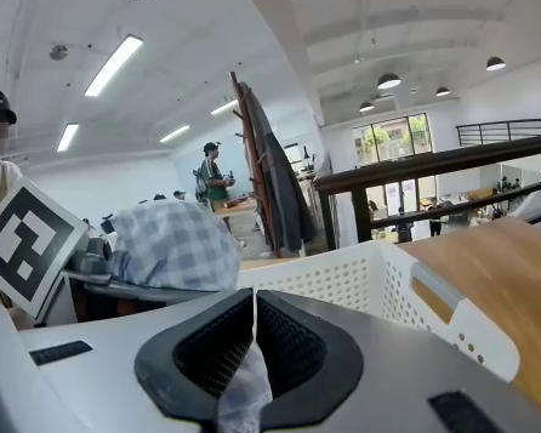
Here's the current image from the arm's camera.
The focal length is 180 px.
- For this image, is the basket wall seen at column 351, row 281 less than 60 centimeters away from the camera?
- Yes
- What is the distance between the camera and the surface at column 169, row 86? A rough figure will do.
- Approximately 325 centimeters
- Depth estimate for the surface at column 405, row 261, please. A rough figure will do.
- Approximately 21 centimeters
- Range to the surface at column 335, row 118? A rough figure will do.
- Approximately 583 centimeters
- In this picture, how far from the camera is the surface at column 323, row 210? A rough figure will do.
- Approximately 77 centimeters
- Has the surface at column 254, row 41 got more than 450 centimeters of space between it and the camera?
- No
